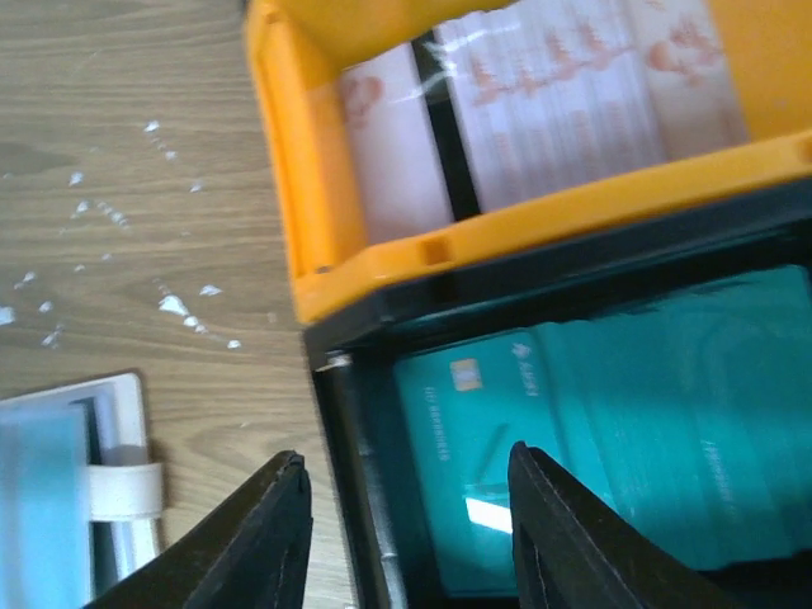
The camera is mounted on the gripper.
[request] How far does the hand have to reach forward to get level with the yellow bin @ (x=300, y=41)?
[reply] Roughly 13.0 centimetres ahead of the tips.
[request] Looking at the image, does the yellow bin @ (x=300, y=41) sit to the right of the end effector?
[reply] no
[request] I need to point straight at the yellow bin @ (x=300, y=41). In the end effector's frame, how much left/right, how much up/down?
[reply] You'd move 3.9 centimetres to the left and 7.9 centimetres up.
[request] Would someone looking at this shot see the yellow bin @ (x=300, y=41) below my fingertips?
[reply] No.
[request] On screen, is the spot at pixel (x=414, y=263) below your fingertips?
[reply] No.
